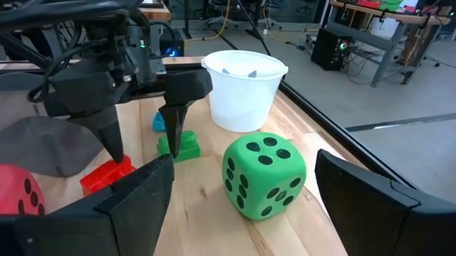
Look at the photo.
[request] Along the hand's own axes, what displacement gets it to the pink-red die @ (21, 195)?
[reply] left by 20 centimetres, down by 8 centimetres, forward by 8 centimetres
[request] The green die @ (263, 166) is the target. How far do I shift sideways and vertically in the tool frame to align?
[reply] right by 3 centimetres, down by 7 centimetres
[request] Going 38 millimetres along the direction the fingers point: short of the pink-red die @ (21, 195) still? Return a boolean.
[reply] true
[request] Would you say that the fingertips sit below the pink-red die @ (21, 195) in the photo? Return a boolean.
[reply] false
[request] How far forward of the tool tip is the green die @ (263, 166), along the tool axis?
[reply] 12 centimetres
